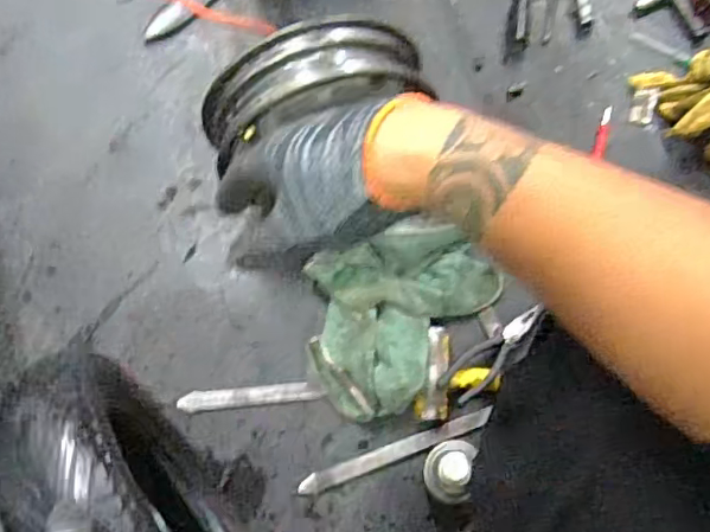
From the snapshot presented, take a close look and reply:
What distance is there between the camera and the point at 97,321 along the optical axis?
0.871m

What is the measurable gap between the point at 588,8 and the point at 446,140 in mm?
731

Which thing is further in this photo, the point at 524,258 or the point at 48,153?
the point at 48,153

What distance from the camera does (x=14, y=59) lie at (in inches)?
39.25

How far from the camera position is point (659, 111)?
883 millimetres

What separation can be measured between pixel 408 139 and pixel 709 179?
67.8 cm

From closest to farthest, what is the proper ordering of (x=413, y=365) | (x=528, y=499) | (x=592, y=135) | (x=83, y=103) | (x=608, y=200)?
(x=608, y=200), (x=528, y=499), (x=413, y=365), (x=592, y=135), (x=83, y=103)

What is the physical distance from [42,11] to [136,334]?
51.3 cm

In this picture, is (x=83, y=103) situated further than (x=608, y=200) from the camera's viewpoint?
Yes

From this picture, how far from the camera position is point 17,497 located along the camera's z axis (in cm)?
45.4

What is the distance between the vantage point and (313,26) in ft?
2.275

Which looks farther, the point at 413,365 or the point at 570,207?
the point at 413,365

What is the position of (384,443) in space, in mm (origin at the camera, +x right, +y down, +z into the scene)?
(37, 216, 789)

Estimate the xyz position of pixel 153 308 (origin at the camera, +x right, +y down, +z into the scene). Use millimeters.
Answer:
(-263, 58, 879)

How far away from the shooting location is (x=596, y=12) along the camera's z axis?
0.935 meters

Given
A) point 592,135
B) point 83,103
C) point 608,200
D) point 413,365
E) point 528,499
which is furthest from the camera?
point 83,103

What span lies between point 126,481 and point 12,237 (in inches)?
22.44

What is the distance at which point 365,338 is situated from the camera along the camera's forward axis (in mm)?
777

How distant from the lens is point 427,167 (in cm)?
31.9

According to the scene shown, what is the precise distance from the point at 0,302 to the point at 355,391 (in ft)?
1.586

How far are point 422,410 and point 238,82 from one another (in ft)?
1.367

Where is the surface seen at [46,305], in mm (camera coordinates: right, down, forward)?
(-401, 53, 880)

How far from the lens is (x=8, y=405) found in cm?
50.9
